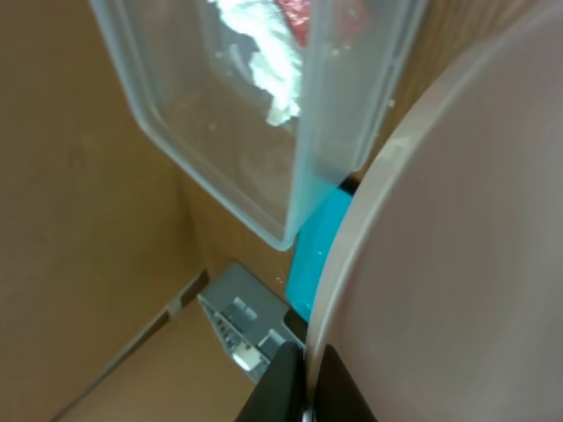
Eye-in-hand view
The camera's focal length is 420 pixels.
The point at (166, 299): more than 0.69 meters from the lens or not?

yep

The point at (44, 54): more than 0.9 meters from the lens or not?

nope

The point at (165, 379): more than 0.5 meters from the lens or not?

yep

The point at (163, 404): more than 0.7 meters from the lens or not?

yep

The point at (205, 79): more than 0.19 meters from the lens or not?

yep

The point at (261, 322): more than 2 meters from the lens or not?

nope

